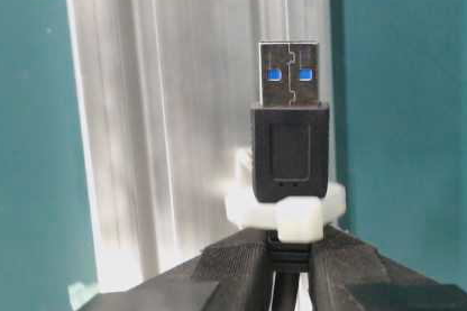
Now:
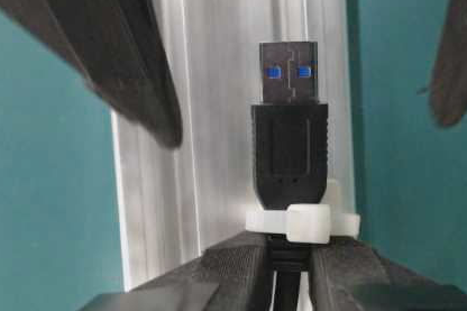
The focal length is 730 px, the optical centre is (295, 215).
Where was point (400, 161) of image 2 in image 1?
[382, 118]
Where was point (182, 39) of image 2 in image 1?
out of view
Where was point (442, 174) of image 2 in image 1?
[426, 131]
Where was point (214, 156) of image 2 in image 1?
[187, 120]
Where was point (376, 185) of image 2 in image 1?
[357, 144]
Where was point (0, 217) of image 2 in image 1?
out of view
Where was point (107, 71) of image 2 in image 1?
moved
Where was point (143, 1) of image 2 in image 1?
moved
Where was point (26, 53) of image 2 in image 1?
out of view
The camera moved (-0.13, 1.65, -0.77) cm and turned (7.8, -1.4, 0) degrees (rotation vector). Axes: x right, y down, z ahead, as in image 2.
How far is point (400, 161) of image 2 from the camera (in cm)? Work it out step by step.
In image 1: (382, 118)
Lens distortion: small
Corrected for the turn = (382, 118) rotated by (-7.8, 1.4, 0) degrees = (399, 218)
Disparity in y = 218 − 161 = 57 px
Pixels from centre = 218 − 215 = 3 px
Depth = (focal length × move down − pixels from centre × move ahead) / disparity = (730 × 1.65 − 3 × (-0.77)) / 57 = (1204.5 − (-2.31)) / 57 = 1206.81 / 57 = 21.2 cm
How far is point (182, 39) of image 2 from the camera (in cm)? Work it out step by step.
In image 1: out of view, so can't triangulate
Depth by eye ≈ 18.6 cm
